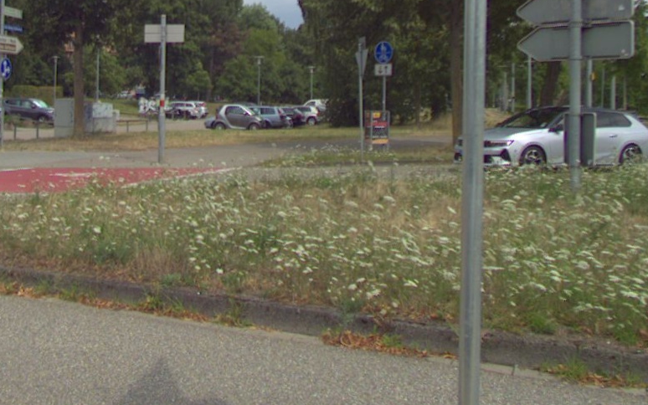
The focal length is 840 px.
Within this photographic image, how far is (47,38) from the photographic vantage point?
25639mm

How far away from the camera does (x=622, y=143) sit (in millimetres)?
15313

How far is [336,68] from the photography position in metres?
46.2

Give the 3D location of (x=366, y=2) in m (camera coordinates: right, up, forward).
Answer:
(1.21, 5.68, 25.02)

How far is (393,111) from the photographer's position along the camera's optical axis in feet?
162

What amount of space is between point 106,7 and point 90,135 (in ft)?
19.3

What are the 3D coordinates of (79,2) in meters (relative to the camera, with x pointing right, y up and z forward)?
(-7.44, 5.94, 24.66)

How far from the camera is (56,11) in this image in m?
25.0

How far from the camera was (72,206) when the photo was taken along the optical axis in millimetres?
8563

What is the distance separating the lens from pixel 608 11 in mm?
12674

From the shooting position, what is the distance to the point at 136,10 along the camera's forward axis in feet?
80.1

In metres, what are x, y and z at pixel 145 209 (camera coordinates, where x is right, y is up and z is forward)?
(-1.84, -0.10, 8.62)

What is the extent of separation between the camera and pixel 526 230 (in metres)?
8.50
